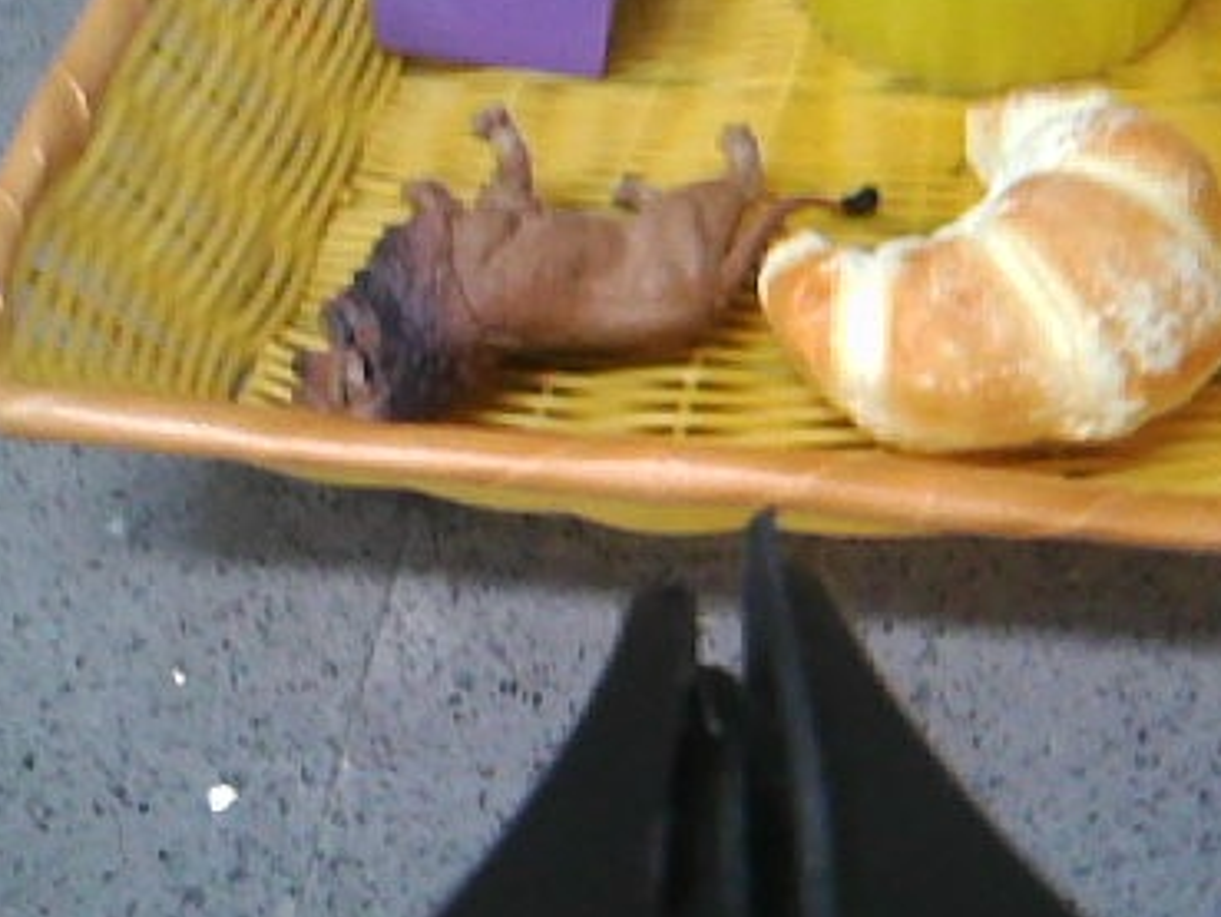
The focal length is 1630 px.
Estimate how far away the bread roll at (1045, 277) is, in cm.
33.1
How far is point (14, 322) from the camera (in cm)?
30.2
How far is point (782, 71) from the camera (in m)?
0.417
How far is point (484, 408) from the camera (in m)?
0.345
